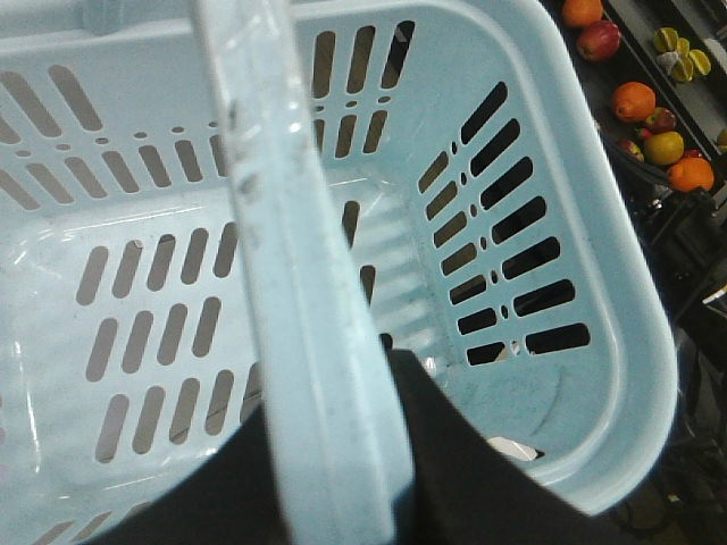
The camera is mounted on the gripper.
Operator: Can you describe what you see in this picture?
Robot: I'm looking down into a light blue plastic basket with slotted sides and base, its handle blurry and close to the camera, with dark gripper parts at the bottom and colourful fruit in the background at the upper right.
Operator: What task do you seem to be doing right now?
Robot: I seem to be holding or reaching for the handle of a light blue shopping basket, perhaps to carry it or move it.
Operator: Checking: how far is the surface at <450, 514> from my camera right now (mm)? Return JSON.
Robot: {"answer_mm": 63}
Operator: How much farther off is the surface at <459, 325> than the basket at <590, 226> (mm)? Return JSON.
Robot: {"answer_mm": 108}
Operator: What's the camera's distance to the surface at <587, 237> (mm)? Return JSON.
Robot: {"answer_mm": 203}
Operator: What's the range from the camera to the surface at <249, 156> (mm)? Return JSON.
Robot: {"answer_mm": 79}
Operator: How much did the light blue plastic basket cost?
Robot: I can't tell what the basket cost from this photo.
